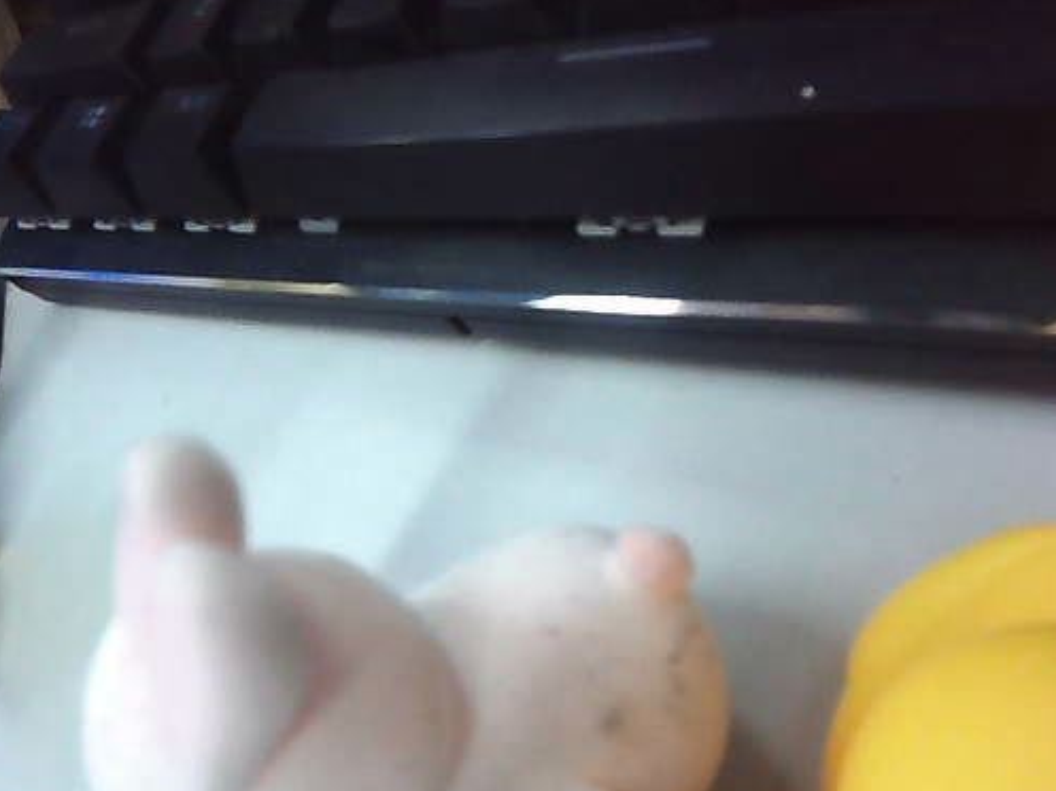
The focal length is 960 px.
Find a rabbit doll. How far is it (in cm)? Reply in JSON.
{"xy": [377, 719], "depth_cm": 8.0}
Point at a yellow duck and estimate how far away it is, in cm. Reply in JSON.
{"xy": [959, 783], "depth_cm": 6.2}
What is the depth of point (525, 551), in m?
0.098
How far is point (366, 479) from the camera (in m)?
0.145
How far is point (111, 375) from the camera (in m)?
0.181
